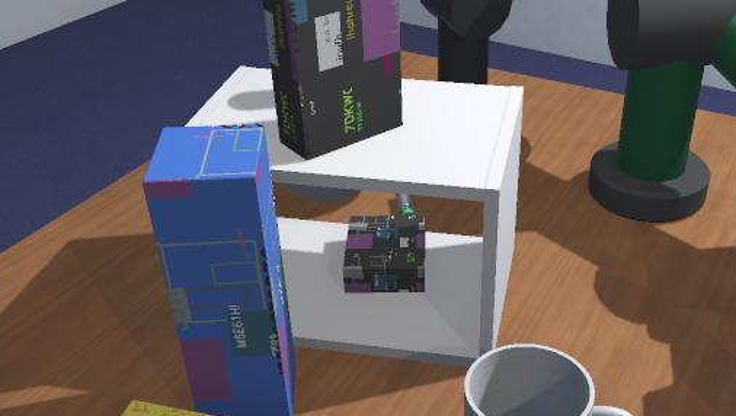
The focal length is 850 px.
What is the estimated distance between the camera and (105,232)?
88.4 centimetres

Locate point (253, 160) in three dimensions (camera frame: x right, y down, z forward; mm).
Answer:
(-70, -29, 541)

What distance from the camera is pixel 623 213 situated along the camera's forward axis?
85.5 cm

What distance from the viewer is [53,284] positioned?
2.666ft

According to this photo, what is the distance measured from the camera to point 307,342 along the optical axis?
71.5cm

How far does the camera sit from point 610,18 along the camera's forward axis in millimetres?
829

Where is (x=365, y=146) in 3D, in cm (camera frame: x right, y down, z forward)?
(-0.1, -4.7, 65.4)

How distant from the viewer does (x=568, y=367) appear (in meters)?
0.564

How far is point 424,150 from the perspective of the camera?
0.645 metres

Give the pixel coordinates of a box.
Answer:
(384, 253)

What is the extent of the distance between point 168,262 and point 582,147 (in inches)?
23.04

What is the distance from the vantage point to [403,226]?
2.617 feet
